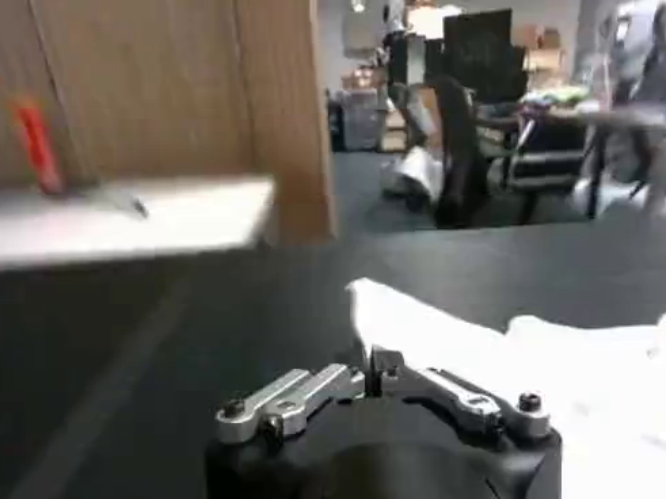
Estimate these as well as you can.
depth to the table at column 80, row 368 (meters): 0.372
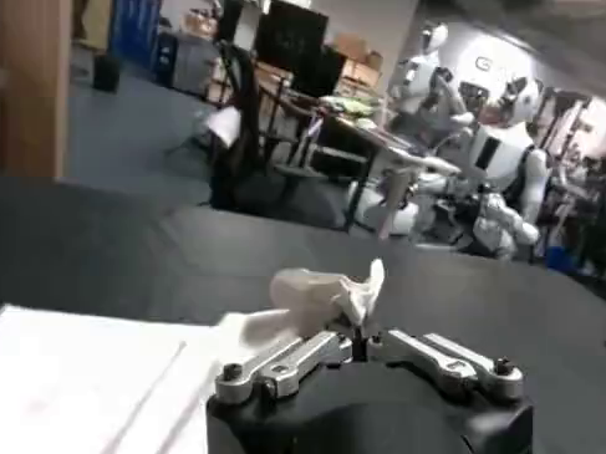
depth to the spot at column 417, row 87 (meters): 2.888
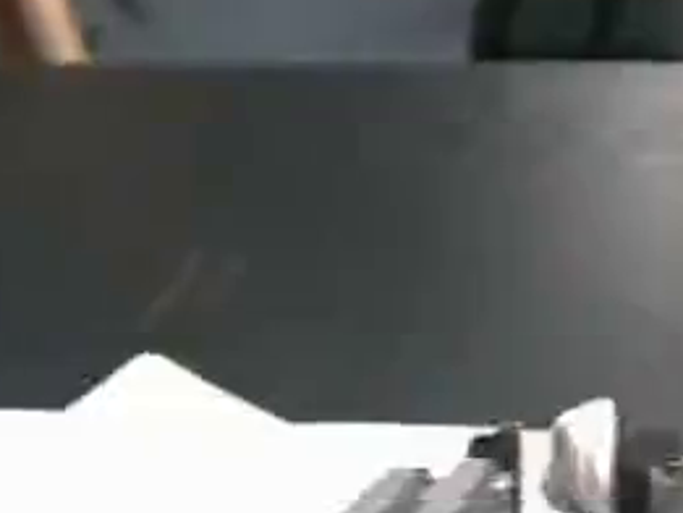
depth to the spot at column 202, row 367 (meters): 0.288
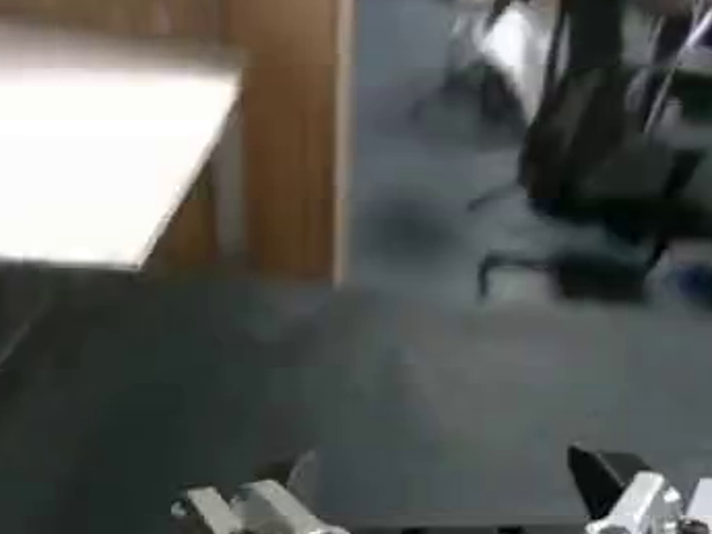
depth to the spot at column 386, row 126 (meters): 3.226
